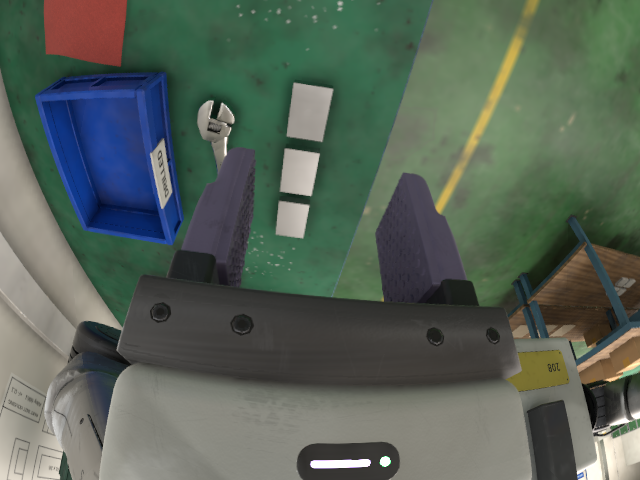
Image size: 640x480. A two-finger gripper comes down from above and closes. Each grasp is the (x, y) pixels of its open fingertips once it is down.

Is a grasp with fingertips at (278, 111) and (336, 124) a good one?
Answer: Yes

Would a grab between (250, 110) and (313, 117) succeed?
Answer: No

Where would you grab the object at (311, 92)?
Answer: [[282, 106], [335, 114]]

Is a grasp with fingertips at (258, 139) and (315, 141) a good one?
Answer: No

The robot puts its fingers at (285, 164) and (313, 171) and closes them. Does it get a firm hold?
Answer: No

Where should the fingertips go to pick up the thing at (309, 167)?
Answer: [[276, 165], [322, 172]]

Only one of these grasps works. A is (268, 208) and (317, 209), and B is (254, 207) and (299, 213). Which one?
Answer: A

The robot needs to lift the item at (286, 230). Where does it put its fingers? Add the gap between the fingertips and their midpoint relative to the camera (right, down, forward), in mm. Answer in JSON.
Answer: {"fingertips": [[271, 213], [312, 219]], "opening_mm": 72, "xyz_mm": [-48, -41, 544]}

